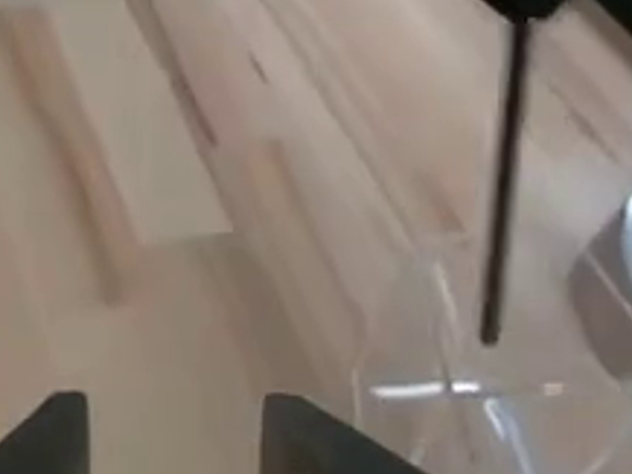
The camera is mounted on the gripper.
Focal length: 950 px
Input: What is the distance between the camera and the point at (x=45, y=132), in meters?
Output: About 0.418 meters.
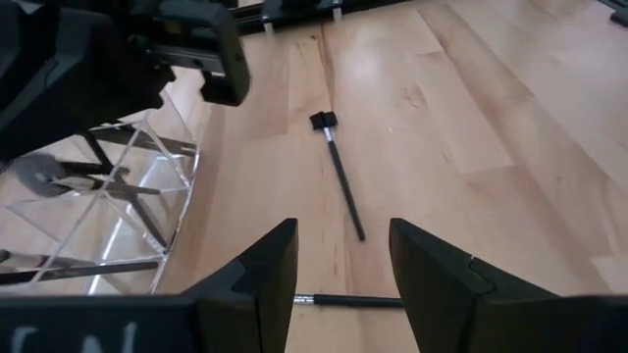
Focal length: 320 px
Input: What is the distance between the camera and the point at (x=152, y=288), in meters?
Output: About 0.225 meters.
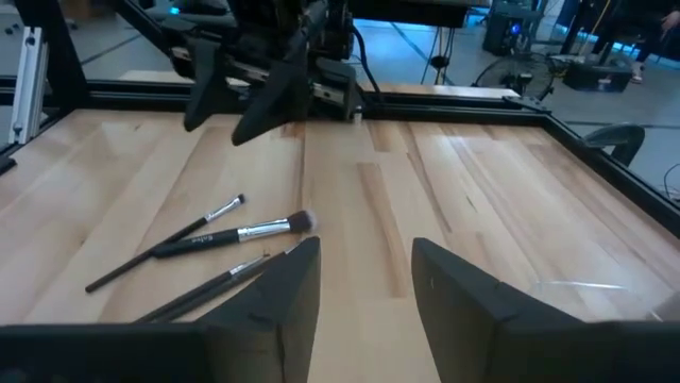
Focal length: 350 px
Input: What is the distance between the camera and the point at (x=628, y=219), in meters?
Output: About 0.375 meters.
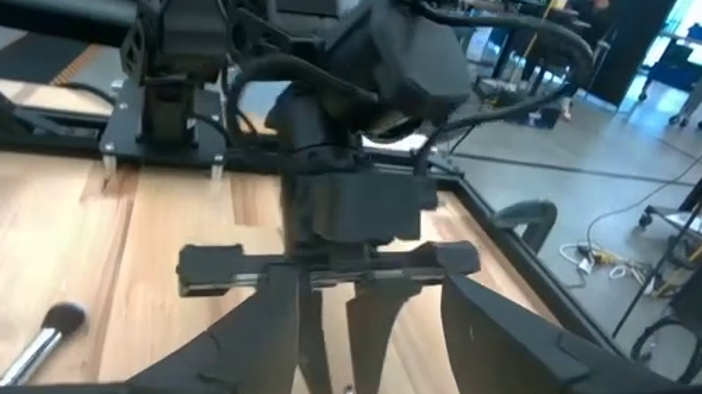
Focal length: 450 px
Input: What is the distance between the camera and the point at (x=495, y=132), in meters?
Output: About 3.827 meters.
